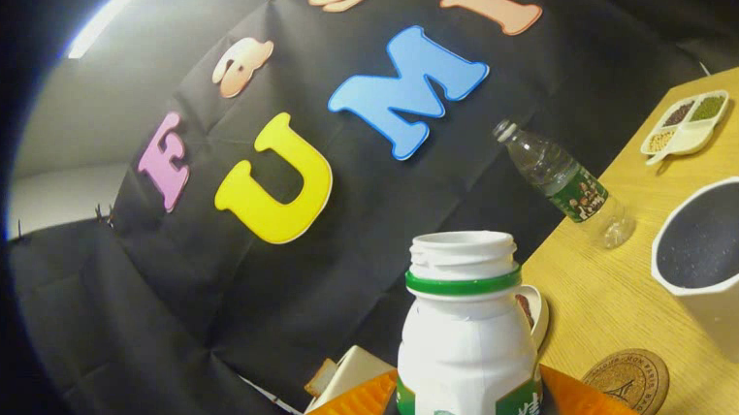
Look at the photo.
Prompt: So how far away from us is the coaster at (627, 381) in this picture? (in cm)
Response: about 12.5 cm

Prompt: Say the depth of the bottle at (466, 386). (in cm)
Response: about 7.9 cm

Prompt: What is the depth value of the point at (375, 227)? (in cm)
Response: about 75.9 cm

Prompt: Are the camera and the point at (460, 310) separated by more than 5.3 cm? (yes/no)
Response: yes

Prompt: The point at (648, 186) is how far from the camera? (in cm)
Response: about 31.2 cm

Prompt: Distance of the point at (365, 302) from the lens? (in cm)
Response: about 75.2 cm

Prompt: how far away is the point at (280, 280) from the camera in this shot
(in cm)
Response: about 80.5 cm

